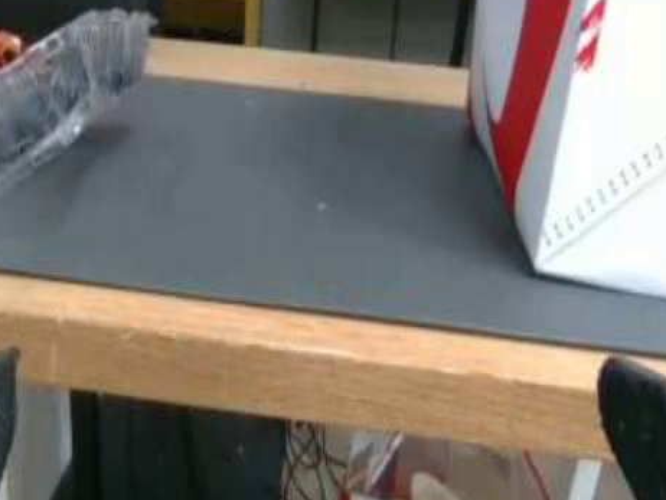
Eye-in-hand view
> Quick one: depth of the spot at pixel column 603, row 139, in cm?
33.4 cm or so.
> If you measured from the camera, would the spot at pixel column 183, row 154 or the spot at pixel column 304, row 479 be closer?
Going with the spot at pixel column 183, row 154.
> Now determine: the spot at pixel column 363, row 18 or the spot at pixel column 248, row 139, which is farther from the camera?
It would be the spot at pixel column 363, row 18.
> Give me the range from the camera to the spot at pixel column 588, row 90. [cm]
The depth is 32.8 cm.
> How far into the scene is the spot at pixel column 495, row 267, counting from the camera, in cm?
Its depth is about 35.9 cm.
